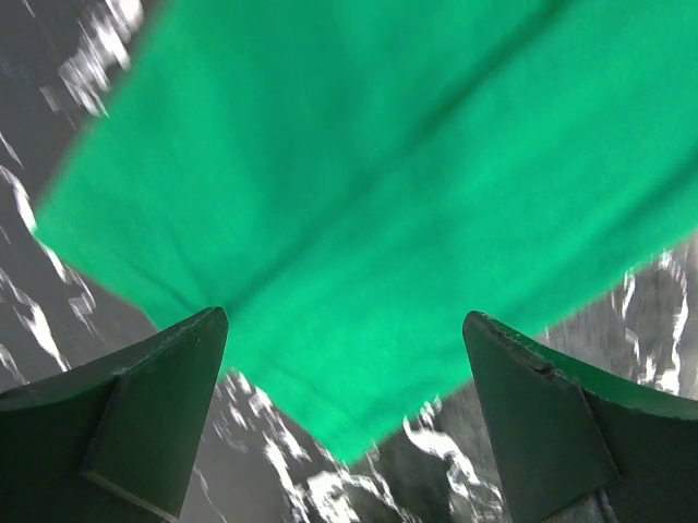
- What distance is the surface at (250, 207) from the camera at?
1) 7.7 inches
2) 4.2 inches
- 1
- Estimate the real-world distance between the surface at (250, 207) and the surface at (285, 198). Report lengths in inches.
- 0.7 inches
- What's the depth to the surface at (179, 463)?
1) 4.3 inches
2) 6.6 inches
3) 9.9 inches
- 1
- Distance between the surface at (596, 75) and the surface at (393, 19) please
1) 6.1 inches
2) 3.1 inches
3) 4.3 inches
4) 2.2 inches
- 2
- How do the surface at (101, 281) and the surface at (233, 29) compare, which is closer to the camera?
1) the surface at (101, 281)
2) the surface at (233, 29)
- 2
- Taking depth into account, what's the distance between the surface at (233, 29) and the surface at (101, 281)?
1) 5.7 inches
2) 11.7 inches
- 1
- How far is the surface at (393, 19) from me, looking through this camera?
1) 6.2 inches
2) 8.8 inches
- 1
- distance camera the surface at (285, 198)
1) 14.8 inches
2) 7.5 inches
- 2
